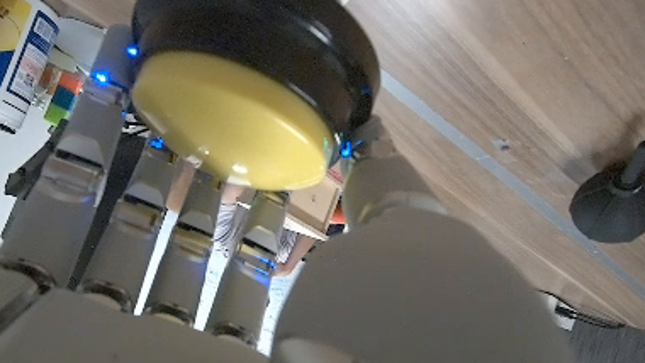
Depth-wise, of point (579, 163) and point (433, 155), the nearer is point (579, 163).
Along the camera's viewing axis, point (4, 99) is 570 millimetres out.
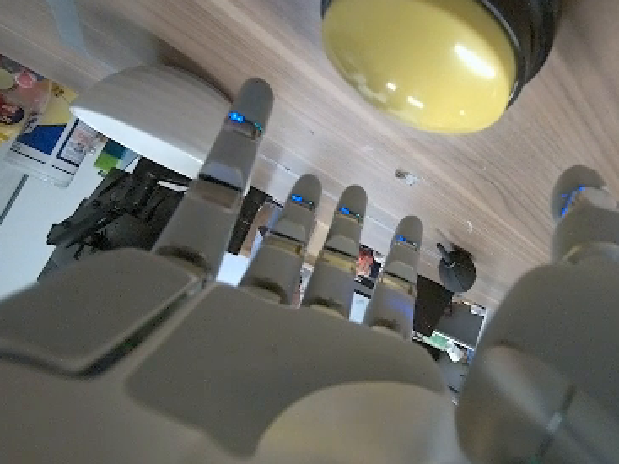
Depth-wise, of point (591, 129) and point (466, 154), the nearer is point (591, 129).
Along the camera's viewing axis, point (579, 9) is 106 millimetres out.
